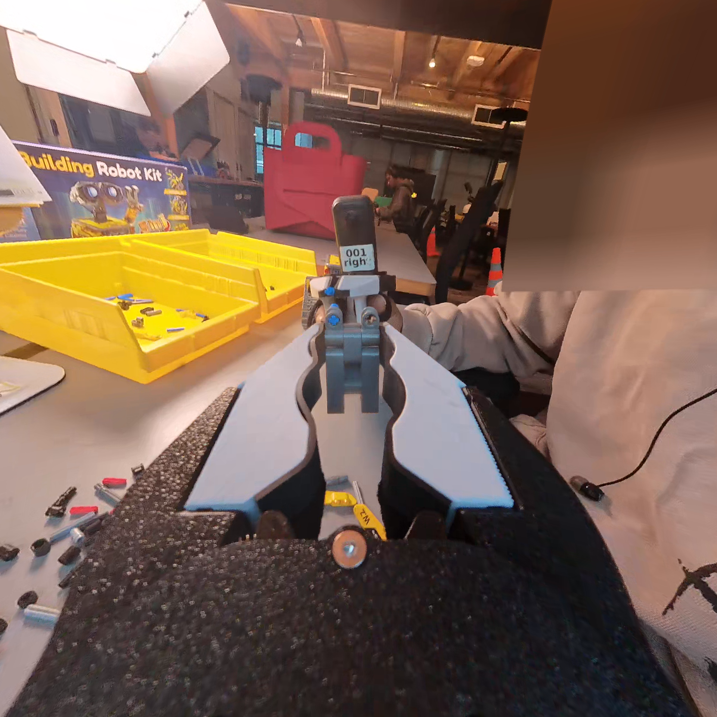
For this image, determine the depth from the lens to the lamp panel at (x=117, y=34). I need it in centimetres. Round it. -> 48 cm
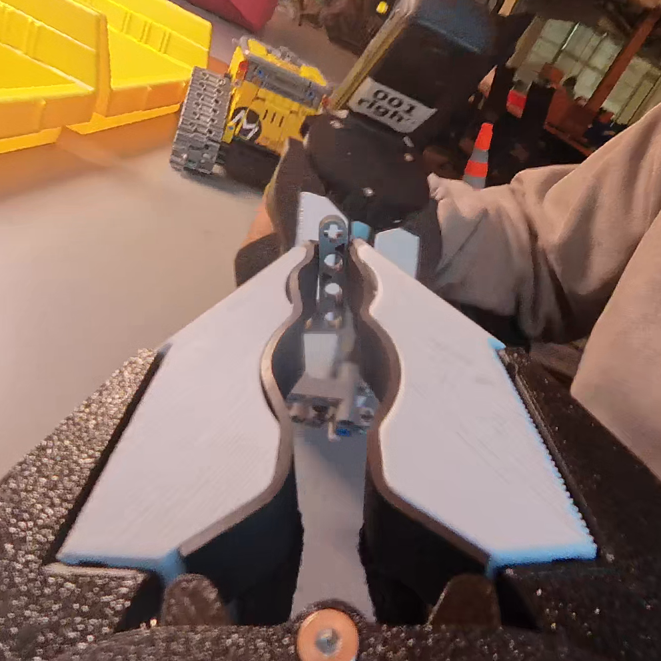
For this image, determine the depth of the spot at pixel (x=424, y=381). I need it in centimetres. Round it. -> 9 cm
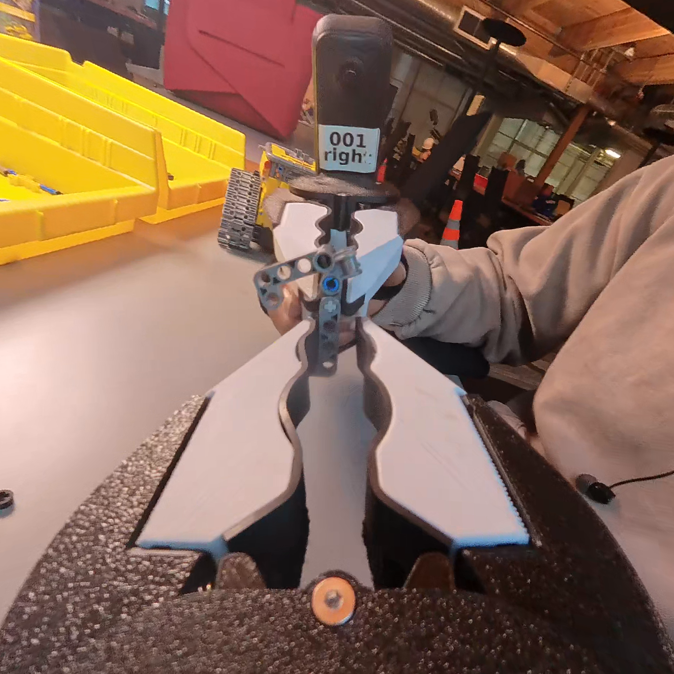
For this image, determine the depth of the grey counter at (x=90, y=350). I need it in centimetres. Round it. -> 25 cm
